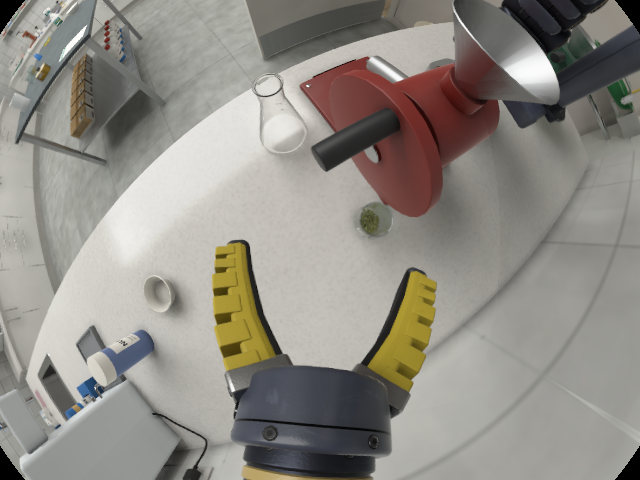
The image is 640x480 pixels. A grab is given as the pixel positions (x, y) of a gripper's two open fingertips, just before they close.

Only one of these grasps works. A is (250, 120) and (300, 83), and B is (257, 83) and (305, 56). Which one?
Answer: A

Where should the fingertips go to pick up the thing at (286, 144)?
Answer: [[252, 112], [296, 97]]

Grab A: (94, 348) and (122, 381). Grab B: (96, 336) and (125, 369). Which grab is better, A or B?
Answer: A

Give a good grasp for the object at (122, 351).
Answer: [[96, 346], [119, 383]]

